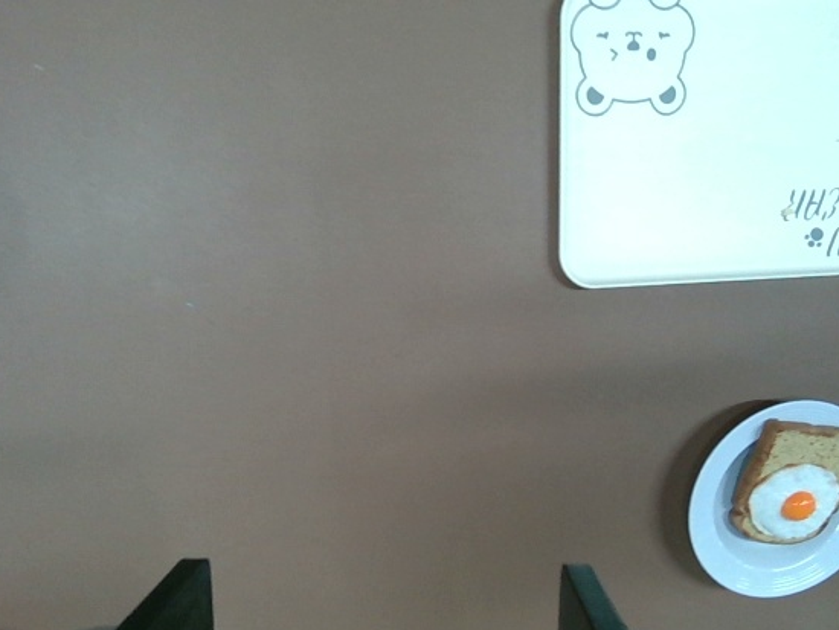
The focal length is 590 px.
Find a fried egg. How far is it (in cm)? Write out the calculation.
Pixel: (797, 499)
Endpoints: (763, 532), (825, 469)
Size in pixels = sqrt((825 - 763)^2 + (532 - 469)^2) = 88 px
Real size: about 8.8 cm
Distance from the camera = focal length * real size / size in pixels = 590 * 8.8 / 88 = 59.0 cm
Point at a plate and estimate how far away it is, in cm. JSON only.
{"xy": [749, 568], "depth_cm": 63.0}
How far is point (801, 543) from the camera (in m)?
0.64
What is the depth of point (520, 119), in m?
0.53
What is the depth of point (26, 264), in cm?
50.0
